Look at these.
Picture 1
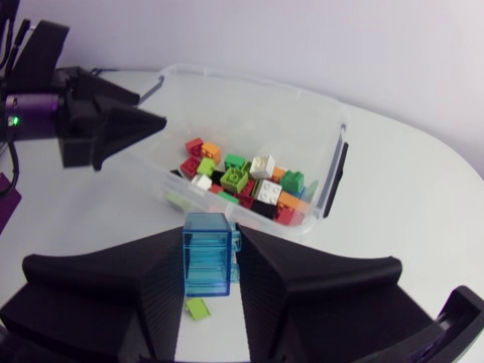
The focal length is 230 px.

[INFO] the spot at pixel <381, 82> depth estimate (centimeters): 44.7
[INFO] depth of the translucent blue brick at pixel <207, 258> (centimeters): 9.3
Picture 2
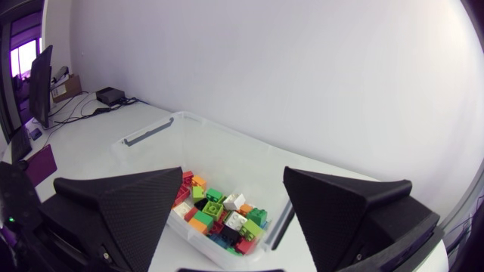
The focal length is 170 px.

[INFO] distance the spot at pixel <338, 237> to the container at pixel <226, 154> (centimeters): 28.4
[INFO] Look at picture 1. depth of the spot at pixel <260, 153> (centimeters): 37.6
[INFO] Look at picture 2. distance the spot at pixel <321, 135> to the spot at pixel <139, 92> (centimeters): 87.4
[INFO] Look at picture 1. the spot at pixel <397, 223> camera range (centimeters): 34.5
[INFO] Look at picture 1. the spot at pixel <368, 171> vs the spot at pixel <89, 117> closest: spot at pixel <89, 117>
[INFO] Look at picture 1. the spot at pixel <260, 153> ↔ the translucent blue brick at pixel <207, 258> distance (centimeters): 29.7
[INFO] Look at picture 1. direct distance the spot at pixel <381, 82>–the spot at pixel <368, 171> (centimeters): 23.8
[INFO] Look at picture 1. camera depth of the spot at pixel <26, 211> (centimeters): 37.1
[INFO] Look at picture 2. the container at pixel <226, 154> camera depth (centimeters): 32.6
